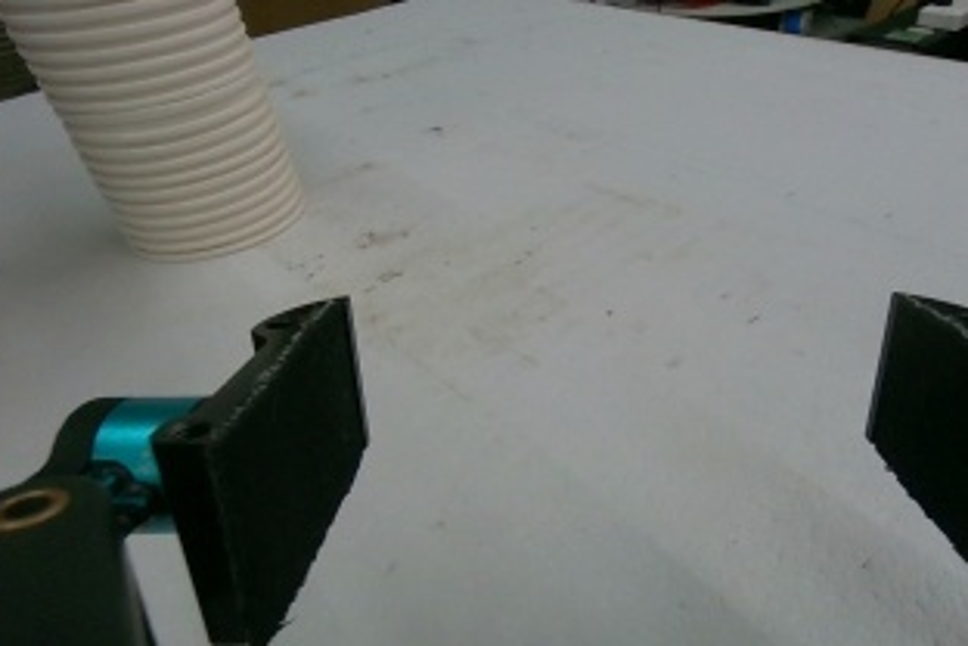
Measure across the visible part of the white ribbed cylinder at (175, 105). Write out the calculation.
Actual span ~ 6.9 cm
Edges: (71, 141), (259, 77)
Span in pixels = sqrt((259 - 71)**2 + (141 - 77)**2) = 199 px
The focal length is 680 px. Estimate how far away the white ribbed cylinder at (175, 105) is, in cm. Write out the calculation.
Depth = focal length * actual span / span in pixels = 680 * 6.9 / 199 = 23.6 cm
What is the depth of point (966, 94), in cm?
33.4
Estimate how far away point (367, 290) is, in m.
0.235
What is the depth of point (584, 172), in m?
0.296
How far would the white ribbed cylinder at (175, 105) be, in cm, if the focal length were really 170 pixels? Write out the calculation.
Depth = focal length * actual span / span in pixels = 170 * 6.9 / 199 = 5.9 cm
